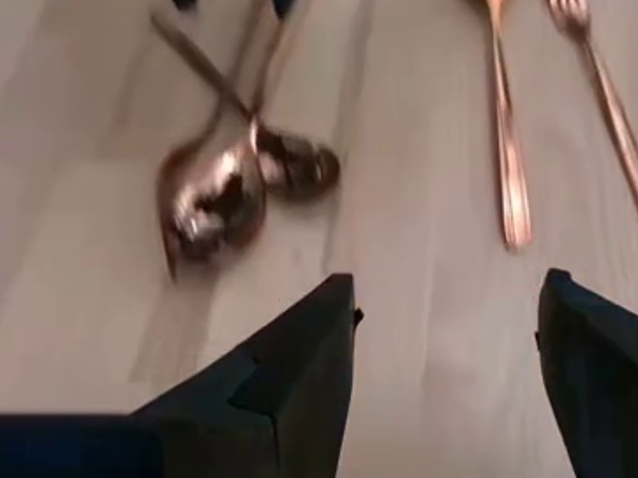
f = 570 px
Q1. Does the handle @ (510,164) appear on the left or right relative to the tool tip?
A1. Right, no doubt.

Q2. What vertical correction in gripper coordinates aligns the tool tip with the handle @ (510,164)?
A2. The gripper should go 27 mm down.

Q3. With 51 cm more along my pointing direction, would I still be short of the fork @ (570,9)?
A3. no

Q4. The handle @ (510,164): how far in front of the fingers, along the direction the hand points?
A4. 167 mm more.

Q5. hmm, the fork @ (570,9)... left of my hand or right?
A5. Confirmed: right.

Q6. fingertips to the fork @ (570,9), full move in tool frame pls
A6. It's 87 mm right, 42 mm up and 238 mm forward in the gripper's frame.

